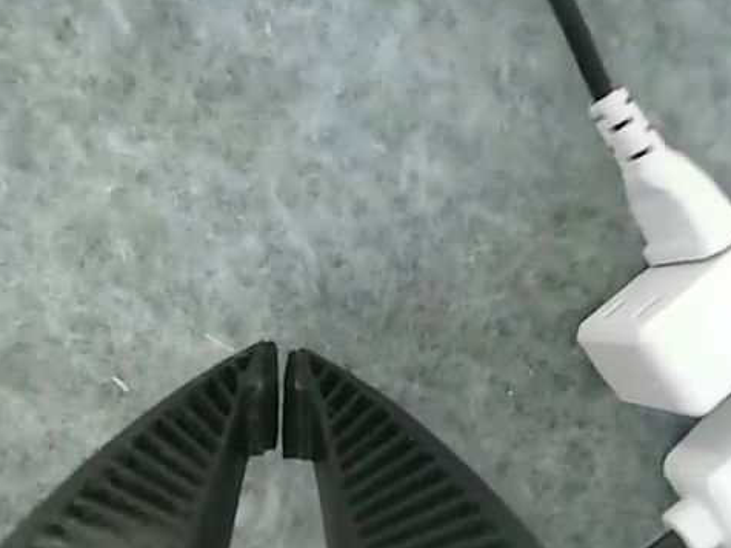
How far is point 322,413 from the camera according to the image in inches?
4.42

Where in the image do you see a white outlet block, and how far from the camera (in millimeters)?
[696,317], 141 millimeters

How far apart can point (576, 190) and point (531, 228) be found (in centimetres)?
1.4

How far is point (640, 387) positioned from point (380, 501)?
0.262 feet

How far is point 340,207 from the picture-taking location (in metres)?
0.15

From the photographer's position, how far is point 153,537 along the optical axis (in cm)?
8.3

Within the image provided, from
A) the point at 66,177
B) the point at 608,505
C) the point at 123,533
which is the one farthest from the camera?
the point at 608,505

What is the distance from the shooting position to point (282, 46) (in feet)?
0.49

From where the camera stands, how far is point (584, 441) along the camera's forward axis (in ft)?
0.54

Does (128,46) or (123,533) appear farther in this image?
(128,46)

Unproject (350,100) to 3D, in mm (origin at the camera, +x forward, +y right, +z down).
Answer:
(153, -3, -38)

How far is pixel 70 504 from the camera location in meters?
0.09

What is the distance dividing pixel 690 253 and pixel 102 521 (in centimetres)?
12.4

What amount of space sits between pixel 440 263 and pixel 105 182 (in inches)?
2.95

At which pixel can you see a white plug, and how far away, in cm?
[667, 194], 14.8 cm

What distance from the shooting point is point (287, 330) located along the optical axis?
5.95 inches

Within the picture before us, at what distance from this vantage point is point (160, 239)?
145mm

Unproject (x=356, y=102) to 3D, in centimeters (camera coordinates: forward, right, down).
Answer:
(15.3, -0.2, -3.8)

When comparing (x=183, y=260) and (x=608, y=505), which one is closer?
(x=183, y=260)
